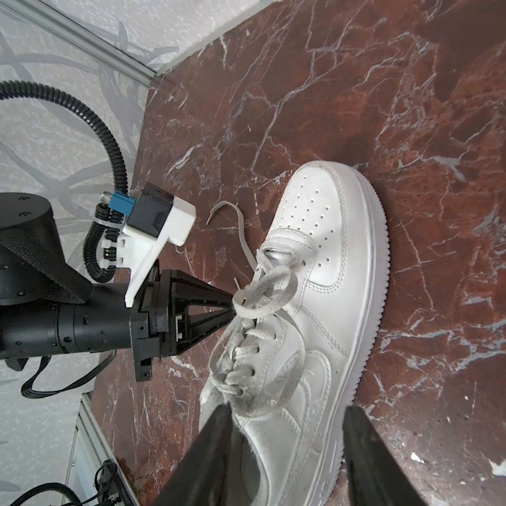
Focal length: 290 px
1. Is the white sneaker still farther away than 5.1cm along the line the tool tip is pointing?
yes
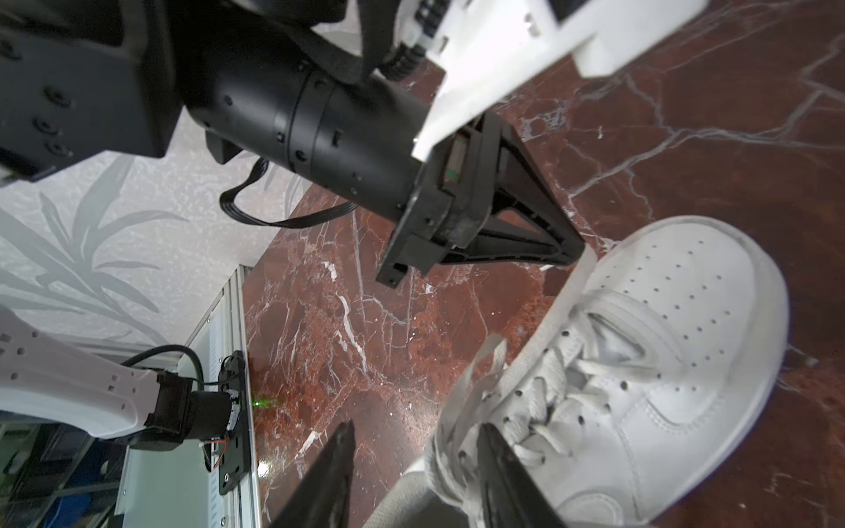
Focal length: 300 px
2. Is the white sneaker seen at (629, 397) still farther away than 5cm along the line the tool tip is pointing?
no
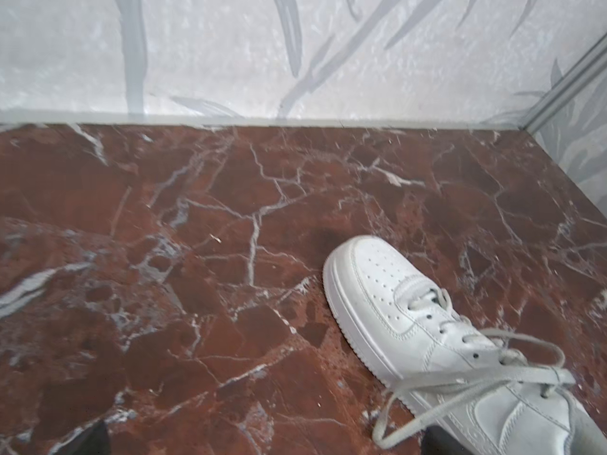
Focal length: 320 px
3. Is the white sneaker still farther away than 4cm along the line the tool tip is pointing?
yes
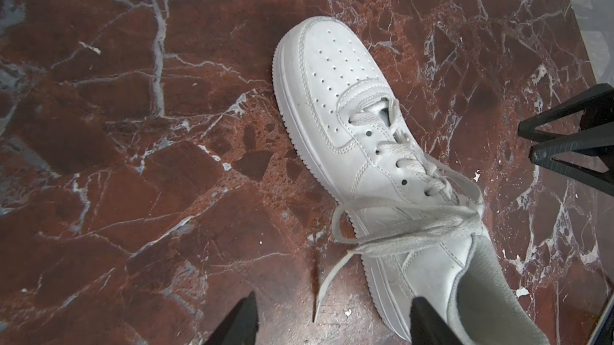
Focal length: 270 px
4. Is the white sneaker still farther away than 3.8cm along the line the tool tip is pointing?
yes
